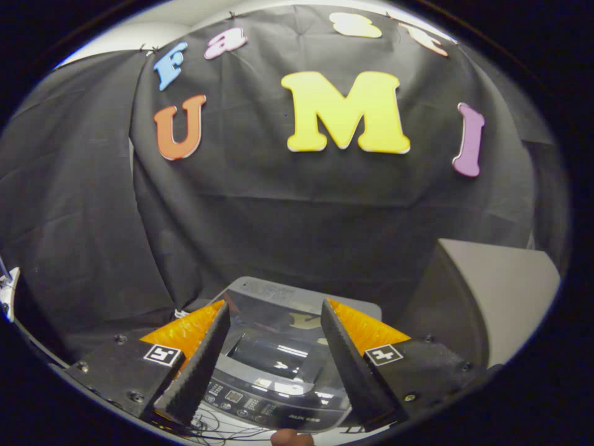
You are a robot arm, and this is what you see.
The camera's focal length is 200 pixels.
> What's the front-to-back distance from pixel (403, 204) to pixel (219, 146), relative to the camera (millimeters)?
94
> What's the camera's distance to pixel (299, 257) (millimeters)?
712
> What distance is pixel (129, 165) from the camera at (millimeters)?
661
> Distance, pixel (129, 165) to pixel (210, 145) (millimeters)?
483
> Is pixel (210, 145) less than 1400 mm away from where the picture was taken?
Yes.
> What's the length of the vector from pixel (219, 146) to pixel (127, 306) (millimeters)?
1037
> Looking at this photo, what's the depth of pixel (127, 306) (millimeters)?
669
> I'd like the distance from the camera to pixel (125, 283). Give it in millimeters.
675
